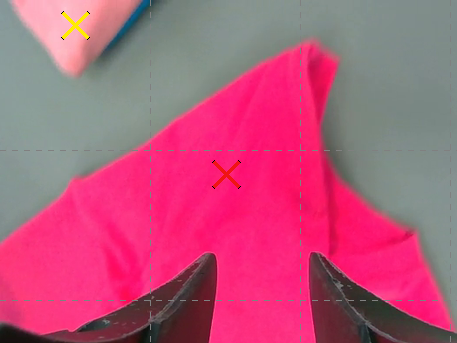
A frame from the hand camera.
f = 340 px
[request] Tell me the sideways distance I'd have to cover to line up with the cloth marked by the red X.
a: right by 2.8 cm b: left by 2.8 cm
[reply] b
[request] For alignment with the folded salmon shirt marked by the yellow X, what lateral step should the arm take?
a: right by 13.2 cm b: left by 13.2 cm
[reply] b
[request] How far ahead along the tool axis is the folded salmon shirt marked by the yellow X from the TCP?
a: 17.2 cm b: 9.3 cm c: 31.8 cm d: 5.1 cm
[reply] a
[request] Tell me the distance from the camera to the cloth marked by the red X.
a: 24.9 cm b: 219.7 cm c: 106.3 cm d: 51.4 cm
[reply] a
